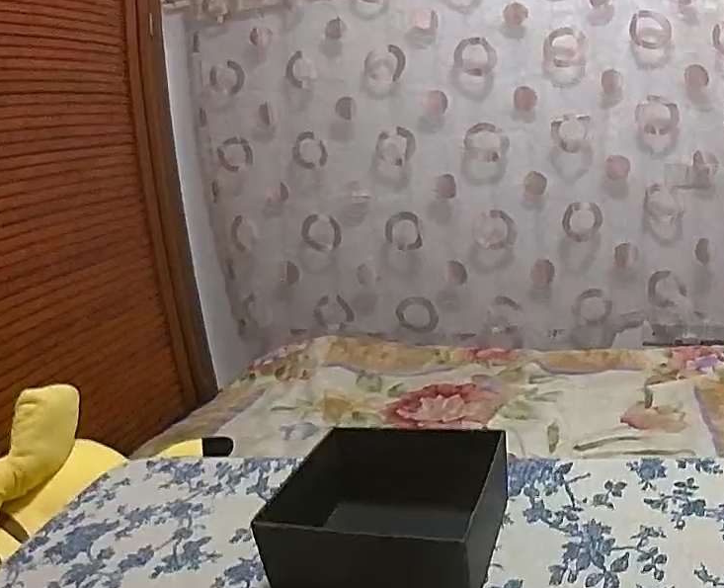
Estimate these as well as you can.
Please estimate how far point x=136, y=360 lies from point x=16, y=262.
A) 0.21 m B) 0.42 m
B

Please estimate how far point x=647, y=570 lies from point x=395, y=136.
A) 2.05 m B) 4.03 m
A

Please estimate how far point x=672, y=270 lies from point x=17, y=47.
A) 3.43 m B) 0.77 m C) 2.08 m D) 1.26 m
C

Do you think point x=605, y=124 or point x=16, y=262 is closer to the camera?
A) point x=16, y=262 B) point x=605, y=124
A

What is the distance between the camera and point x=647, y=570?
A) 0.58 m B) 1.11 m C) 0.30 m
C

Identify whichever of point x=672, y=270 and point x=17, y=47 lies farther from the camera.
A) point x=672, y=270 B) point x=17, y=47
A

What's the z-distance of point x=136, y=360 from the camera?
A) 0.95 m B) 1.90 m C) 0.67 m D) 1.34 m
D

